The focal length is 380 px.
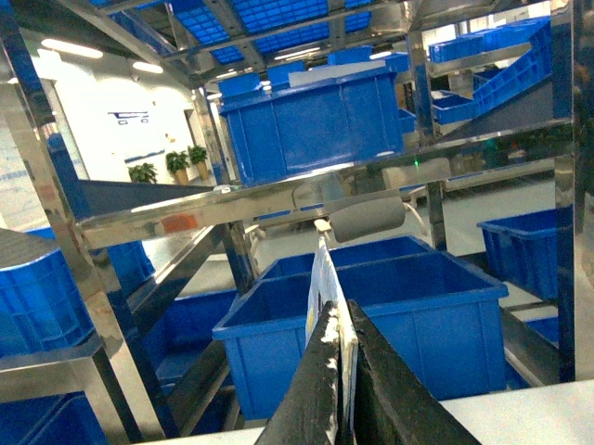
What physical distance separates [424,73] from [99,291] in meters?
0.99

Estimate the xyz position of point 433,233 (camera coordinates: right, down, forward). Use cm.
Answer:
(39.9, 1.0, 118.3)

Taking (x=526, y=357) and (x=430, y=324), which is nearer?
(x=430, y=324)

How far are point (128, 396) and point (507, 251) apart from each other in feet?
3.23

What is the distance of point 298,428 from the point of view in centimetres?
6.1

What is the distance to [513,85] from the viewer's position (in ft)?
2.76

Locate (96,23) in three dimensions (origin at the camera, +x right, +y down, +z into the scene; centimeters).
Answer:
(-39.8, -39.0, 69.9)

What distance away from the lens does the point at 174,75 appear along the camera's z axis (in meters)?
1.01

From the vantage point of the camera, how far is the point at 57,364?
22.01 inches

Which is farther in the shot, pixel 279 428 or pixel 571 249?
pixel 571 249

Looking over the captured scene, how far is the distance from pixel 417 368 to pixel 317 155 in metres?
0.43

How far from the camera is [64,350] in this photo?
1.947 feet

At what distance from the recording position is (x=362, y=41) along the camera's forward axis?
1.06 m

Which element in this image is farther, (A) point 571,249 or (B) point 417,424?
(A) point 571,249

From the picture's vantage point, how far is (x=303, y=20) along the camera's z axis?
0.85 meters

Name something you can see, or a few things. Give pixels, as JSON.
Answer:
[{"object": "dark blue sign", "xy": [135, 118]}]

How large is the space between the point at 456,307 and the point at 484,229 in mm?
686

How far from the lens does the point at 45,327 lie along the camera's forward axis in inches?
23.71
